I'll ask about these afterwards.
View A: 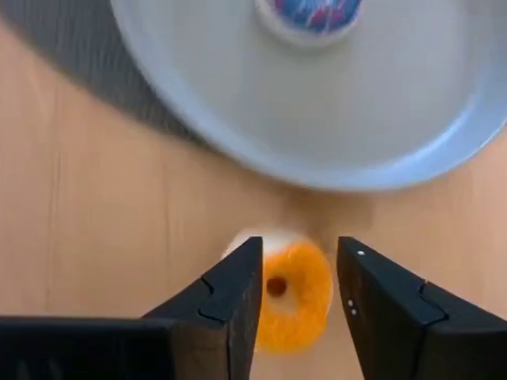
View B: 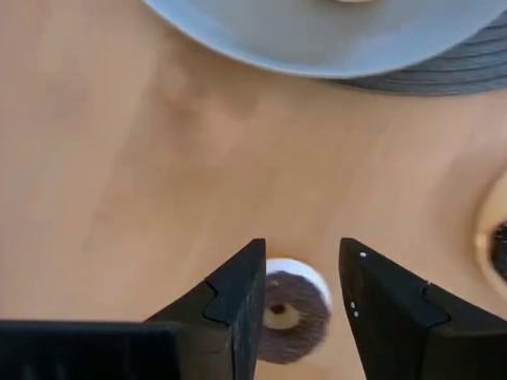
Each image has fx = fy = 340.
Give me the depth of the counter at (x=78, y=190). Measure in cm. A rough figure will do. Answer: 15 cm
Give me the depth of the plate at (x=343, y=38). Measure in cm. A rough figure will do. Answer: 14 cm
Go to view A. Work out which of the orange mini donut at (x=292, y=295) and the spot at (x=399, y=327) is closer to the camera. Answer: the spot at (x=399, y=327)
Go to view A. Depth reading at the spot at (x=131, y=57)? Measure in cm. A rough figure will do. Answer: 15 cm
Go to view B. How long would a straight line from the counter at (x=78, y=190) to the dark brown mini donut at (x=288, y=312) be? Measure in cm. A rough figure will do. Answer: 11 cm
